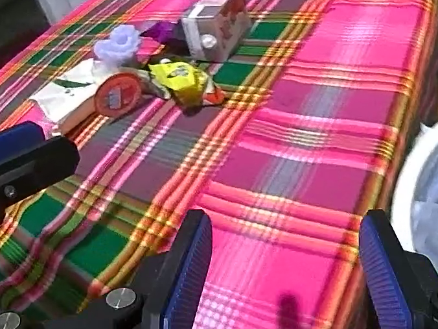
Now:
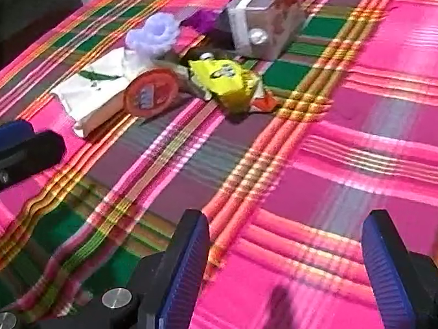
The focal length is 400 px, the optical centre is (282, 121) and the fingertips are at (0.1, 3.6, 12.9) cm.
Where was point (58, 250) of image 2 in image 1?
[42, 232]
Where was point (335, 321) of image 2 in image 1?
[275, 265]
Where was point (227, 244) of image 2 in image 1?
[183, 211]
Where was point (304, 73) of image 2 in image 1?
[249, 71]
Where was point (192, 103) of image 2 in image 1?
[153, 102]
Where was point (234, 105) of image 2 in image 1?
[188, 100]
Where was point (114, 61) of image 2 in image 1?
[84, 70]
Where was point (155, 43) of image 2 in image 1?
[119, 51]
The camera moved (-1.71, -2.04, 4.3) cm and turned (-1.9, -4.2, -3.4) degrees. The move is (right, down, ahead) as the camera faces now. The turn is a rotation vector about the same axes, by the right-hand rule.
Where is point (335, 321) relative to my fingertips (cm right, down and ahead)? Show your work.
Same point in image 1: (275, 265)
Lens distortion: too large to triangulate
Estimated depth ~ 16.4 cm
Right of the camera ~ 2.4 cm
Down from the camera ~ 9.1 cm
Offset = (right, down, depth) - fingertips = (2.4, 9.1, 16.4) - (0.1, 3.6, 12.9) = (2.3, 5.5, 3.5) cm
Would the fingertips close on that exact spot? no
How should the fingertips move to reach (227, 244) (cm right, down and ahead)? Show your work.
Same point in image 1: (183, 211)
Lens distortion: small
With the camera's turn undone = (183, 211) rotated by (1.9, 4.2, 3.4) degrees = (210, 191)
Parallax in y = 191 - 244 = -53 px
Pixels from centre = 191 - 121 = 70 px
Depth = (focal length * move down - pixels from centre * move ahead) / parallax = (400 * (-2.04) - 70 * 4.3) / (-53) = (-816 - 301) / (-53) = -1117 / (-53) = 21.1 cm
Right of the camera ~ -3.1 cm
Down from the camera ~ 6.8 cm
Offset = (right, down, depth) - fingertips = (-3.1, 6.8, 21.1) - (0.1, 3.6, 12.9) = (-3.2, 3.2, 8.2) cm
Would the fingertips close on that exact spot? no
